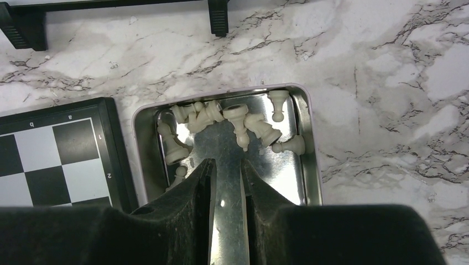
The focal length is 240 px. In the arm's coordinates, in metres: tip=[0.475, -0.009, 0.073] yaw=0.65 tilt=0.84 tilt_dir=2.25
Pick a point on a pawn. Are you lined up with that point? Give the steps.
Pawn: at (256, 125)
Going straight down, the gripper lands at: (231, 154)
Error right in the picture ≈ 0.020 m
Error up in the picture ≈ 0.024 m
Picture right, in the arm's axes = (cos(yaw), sin(yaw)) = (cos(0.65), sin(0.65)) = (0.796, 0.605)
Picture up, in the arm's axes = (-sin(yaw), cos(yaw)) = (-0.605, 0.796)
Move = error right · picture right + error up · picture up = 0.020 · (0.796, 0.605) + 0.024 · (-0.605, 0.796) = (0.001, 0.031) m
Goal = tip + move = (0.475, -0.009) + (0.001, 0.031) = (0.476, 0.022) m
Length of the move = √(0.001² + 0.031²) = 0.031 m
Lined up (within 0.02 m)? 0.031 ≥ 0.02, so no
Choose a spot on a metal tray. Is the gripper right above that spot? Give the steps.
Metal tray: at (290, 172)
Going straight down, the gripper lands at: (231, 154)
Error right in the picture ≈ 0.049 m
Error up in the picture ≈ -0.016 m
Picture right, in the arm's axes = (cos(yaw), sin(yaw)) = (cos(0.65), sin(0.65)) = (0.796, 0.605)
Picture up, in the arm's axes = (-sin(yaw), cos(yaw)) = (-0.605, 0.796)
Move = error right · picture right + error up · picture up = 0.049 · (0.796, 0.605) + (-0.016) · (-0.605, 0.796) = (0.049, 0.017) m
Goal = tip + move = (0.475, -0.009) + (0.049, 0.017) = (0.524, 0.008) m
Length of the move = √(0.049² + 0.017²) = 0.052 m
Lined up (within 0.02 m)? 0.052 ≥ 0.02, so no
